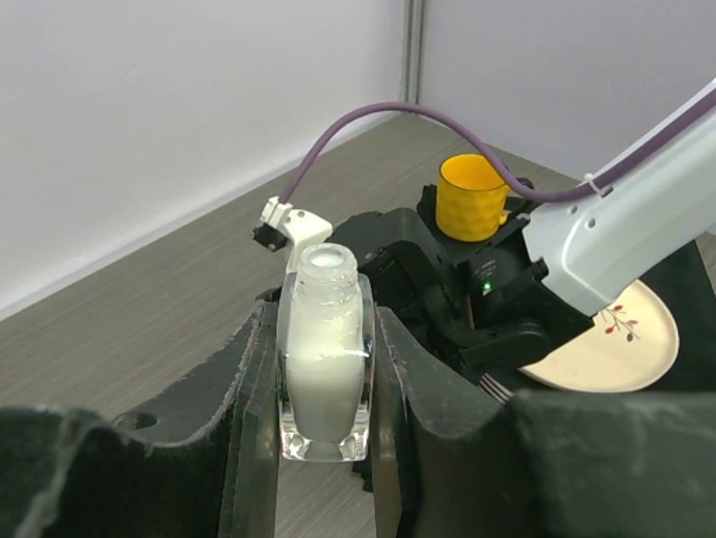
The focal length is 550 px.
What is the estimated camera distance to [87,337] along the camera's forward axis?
1.983ft

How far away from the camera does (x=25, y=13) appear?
0.53 metres

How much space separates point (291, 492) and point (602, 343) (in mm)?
349

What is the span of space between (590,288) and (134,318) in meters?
0.50

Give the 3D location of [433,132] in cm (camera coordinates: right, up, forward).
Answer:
(13.1, 23.9, 96.4)

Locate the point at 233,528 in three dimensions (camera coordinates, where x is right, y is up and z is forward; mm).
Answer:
(-17, -35, 75)

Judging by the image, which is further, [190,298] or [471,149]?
[471,149]

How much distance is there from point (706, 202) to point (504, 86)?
667 millimetres

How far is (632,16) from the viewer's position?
71.7cm

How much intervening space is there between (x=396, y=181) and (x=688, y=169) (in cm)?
57.4

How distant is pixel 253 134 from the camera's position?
824 millimetres

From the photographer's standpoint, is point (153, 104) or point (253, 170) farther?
point (253, 170)

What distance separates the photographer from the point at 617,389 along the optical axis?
535mm

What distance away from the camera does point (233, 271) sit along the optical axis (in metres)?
0.69

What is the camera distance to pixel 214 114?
2.483ft

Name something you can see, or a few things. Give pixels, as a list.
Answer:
- small clear polish bottle (325,367)

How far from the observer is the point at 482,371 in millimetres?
372

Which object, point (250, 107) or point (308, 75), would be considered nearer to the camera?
point (250, 107)
